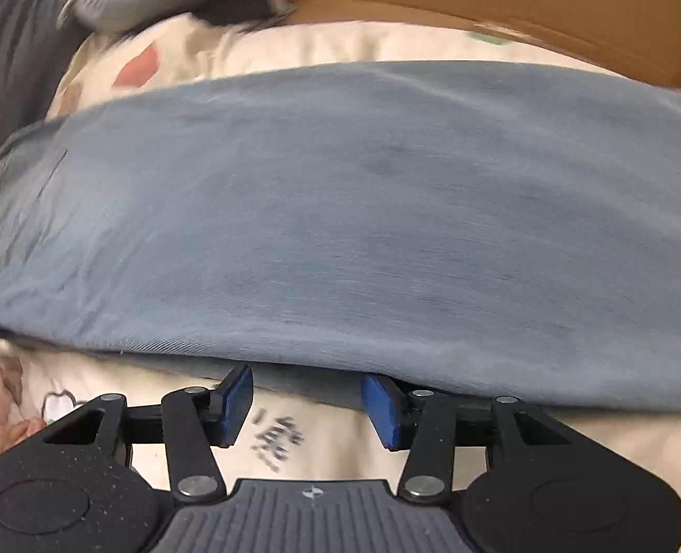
Q: Need the farther of the spot at (44,438) and the spot at (255,180) from the camera.
A: The spot at (255,180) sits farther back.
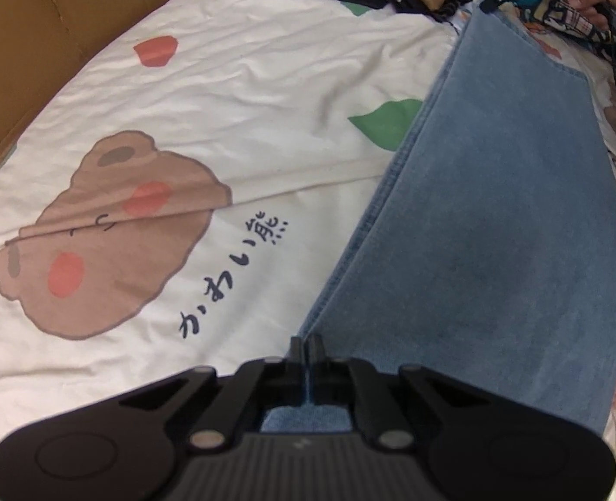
Q: Need the farther of the spot at (114,185) and the spot at (241,409) from the camera.
A: The spot at (114,185) sits farther back.
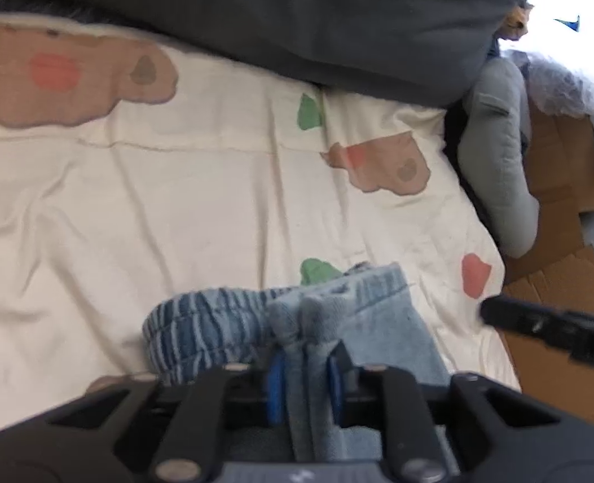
Q: Need the farther of the spot at (147,402) and the spot at (312,194) from the camera.
A: The spot at (312,194) sits farther back.
